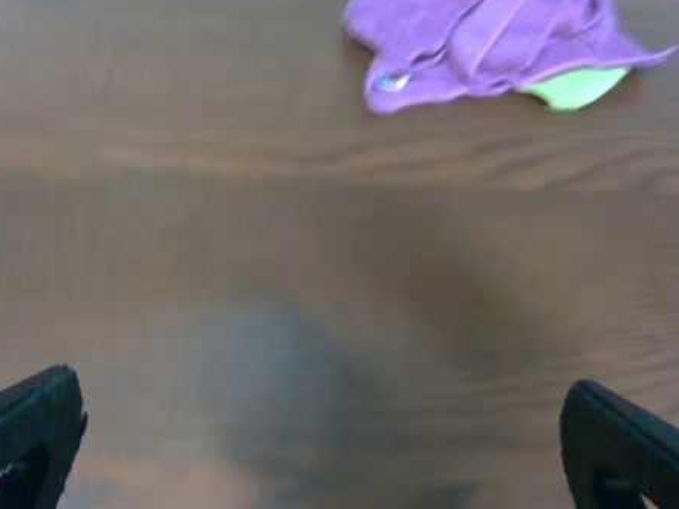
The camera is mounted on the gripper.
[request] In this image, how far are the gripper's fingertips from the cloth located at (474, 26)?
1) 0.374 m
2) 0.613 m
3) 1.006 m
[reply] 1
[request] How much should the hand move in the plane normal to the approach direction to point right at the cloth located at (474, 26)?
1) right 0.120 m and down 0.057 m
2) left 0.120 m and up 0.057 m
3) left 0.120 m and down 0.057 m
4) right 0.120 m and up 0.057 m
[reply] 4
